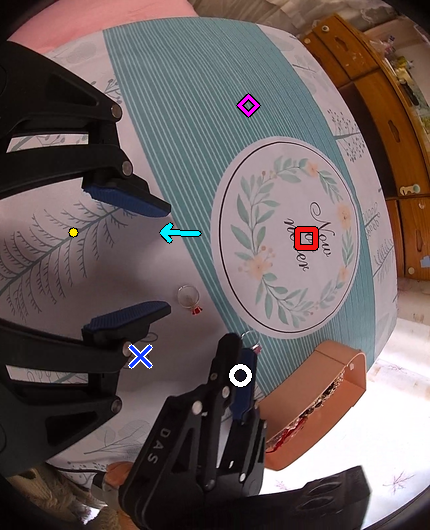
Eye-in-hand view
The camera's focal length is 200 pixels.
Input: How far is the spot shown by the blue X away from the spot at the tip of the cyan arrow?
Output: ~9.4 cm.
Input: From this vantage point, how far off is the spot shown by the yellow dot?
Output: ~11.0 cm.
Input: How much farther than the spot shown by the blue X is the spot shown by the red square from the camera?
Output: ~5.4 cm.
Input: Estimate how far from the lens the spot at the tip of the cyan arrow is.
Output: ~13.5 cm.
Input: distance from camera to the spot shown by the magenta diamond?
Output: ~15.4 cm.
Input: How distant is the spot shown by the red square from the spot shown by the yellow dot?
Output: ~20.0 cm.
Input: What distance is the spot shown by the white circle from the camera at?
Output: ~14.2 cm.
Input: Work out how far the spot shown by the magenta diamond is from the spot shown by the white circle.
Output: ~24.0 cm.
